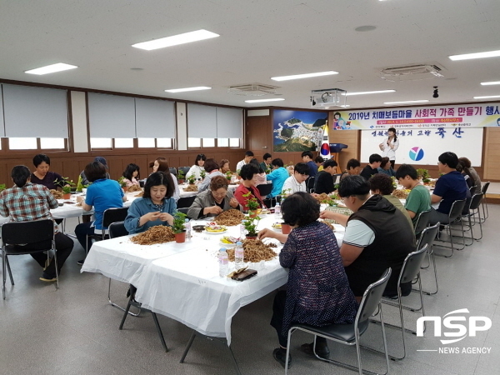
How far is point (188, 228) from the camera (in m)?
3.009
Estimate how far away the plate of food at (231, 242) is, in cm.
284.8
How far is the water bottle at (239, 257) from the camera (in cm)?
235.2
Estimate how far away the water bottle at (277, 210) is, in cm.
412.1
